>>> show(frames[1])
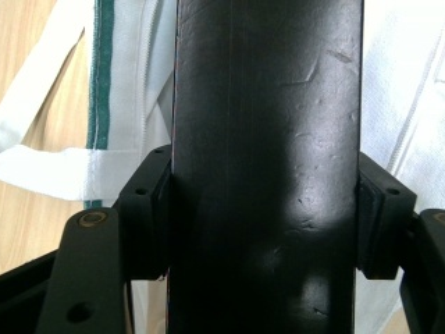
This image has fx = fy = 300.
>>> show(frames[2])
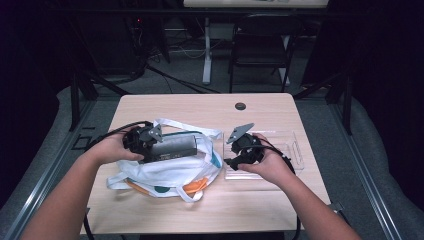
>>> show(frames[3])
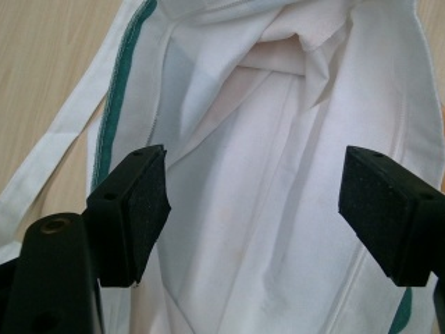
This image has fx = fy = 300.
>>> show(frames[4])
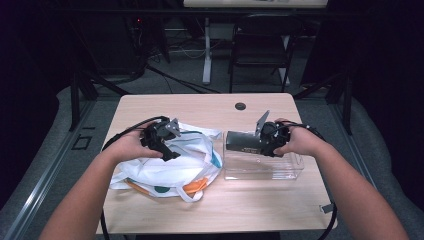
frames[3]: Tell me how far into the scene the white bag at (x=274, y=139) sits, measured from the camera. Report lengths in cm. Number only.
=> 23.2
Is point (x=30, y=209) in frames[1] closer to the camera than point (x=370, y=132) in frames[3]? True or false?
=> false
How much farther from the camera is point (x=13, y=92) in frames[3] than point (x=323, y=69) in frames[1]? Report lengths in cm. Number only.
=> 21.1
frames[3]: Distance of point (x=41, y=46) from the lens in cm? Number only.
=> 29.2
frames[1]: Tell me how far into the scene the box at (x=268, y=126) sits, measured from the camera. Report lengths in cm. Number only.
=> 8.5
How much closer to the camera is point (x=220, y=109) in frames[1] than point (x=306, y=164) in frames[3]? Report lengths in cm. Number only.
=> 11.8
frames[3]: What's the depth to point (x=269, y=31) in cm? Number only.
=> 19.2
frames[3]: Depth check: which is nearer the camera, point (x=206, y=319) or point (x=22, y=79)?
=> point (x=206, y=319)
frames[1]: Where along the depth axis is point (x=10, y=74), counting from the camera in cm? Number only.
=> 26.1
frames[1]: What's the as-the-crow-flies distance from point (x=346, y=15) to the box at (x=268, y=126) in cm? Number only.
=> 3.8
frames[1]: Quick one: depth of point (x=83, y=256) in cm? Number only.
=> 6.2
